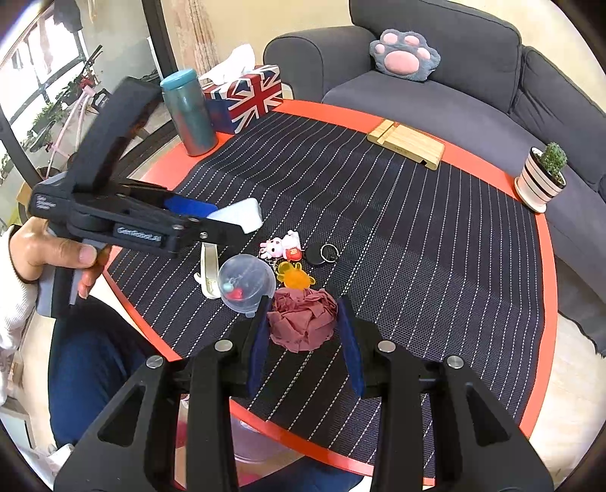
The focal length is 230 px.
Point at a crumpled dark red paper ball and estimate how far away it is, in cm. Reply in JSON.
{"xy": [303, 320], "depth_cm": 10.6}
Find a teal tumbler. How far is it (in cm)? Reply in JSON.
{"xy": [188, 114], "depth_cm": 30.7}
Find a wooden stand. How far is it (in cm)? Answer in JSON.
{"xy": [407, 146], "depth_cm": 33.2}
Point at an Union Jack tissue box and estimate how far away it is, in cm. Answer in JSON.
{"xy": [246, 98], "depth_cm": 37.2}
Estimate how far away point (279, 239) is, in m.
0.25
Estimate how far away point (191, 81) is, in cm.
26.7
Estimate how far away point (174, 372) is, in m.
0.07
